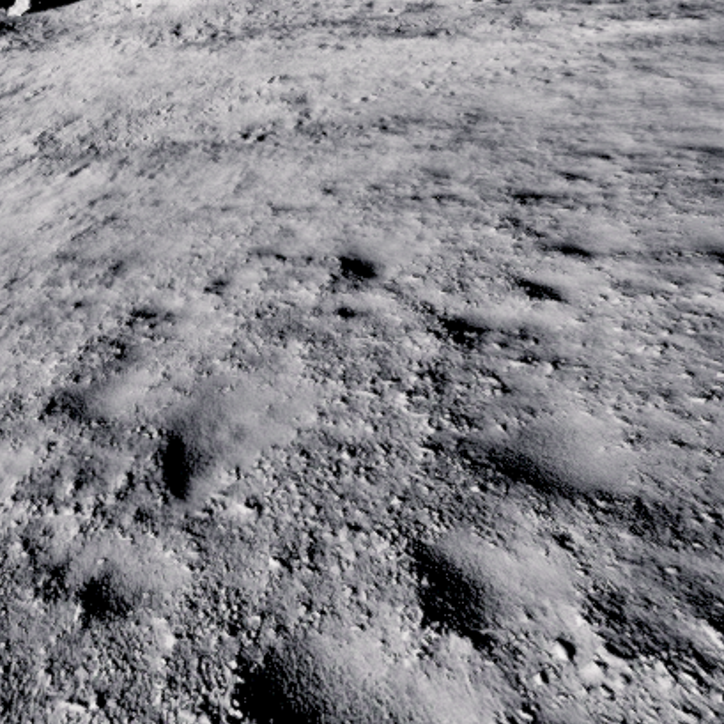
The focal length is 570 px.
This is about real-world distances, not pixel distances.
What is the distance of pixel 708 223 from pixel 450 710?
6.71 meters

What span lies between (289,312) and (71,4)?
254ft

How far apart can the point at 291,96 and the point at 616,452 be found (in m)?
19.3

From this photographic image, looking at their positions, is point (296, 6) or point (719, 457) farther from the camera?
point (296, 6)

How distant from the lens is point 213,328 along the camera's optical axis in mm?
6533

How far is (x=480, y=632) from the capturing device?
2741 mm

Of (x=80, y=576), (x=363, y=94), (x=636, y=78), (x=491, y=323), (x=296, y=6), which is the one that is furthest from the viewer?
(x=296, y=6)

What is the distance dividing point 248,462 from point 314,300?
3.12 m

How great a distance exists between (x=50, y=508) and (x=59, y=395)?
1.93 meters

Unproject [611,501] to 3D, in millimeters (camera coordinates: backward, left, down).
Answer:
(-3483, -1462, 853)

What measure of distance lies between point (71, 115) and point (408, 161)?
64.5ft

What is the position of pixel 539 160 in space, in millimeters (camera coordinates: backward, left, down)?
(-10622, -2944, -3364)

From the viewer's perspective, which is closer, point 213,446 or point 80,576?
point 80,576

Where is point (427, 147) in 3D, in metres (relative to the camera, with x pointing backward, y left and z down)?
(-12.56, -1.26, -4.32)

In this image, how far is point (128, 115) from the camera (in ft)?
73.9

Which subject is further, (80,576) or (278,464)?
(278,464)

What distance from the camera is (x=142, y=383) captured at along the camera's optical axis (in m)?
5.50

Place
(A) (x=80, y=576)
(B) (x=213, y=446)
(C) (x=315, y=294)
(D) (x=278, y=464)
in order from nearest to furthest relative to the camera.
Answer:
(A) (x=80, y=576) → (D) (x=278, y=464) → (B) (x=213, y=446) → (C) (x=315, y=294)

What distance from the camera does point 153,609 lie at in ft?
9.80

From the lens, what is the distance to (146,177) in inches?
576

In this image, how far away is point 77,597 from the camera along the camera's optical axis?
311cm

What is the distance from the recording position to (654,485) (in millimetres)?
3576

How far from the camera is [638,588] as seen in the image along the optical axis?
2.92 m
